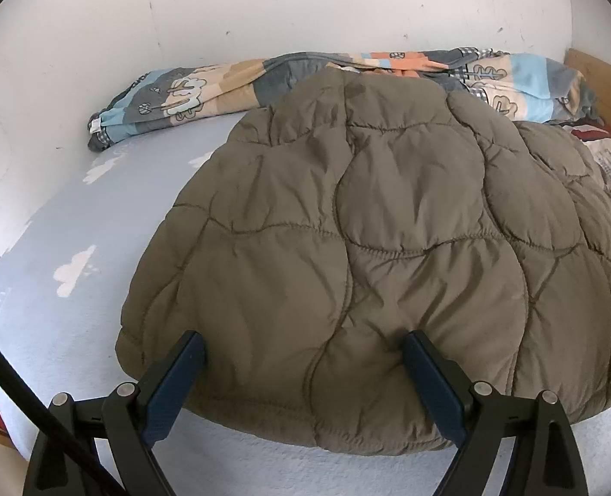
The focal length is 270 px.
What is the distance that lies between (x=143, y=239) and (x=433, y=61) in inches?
32.62

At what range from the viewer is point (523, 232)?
11.4cm

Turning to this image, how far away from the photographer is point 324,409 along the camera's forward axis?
0.327 feet

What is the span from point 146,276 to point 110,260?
209mm

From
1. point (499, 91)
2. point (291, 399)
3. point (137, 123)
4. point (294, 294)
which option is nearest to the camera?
point (291, 399)

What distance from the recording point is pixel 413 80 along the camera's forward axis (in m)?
0.191

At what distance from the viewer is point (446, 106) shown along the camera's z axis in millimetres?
178

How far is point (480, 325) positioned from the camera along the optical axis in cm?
9.6

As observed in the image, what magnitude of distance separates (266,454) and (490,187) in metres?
0.224

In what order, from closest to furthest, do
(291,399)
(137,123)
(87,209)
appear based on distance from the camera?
(291,399) → (87,209) → (137,123)

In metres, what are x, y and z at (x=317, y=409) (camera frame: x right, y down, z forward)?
(0.005, 0.070, 0.101)

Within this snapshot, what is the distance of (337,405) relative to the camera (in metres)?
0.099

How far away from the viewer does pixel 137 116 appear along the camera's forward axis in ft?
1.993

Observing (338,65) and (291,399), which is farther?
(338,65)

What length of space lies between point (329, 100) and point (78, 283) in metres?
0.374

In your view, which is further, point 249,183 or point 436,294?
point 249,183

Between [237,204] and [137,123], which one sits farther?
[137,123]

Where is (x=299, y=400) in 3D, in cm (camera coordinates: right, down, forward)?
(-0.3, 6.7, 10.4)

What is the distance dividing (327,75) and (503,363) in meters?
0.254

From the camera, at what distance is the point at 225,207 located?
174 mm

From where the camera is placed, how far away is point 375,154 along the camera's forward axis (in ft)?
0.521

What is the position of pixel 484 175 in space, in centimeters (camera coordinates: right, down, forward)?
(11.5, -4.8, 13.8)

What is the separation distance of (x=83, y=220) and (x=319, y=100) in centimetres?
46.7
